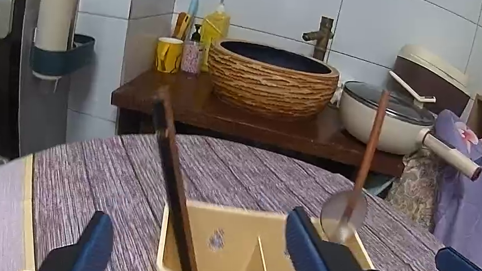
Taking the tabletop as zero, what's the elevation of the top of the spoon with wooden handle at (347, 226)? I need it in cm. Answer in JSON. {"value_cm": 23.8}
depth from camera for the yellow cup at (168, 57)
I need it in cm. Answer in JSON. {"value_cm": 108.9}
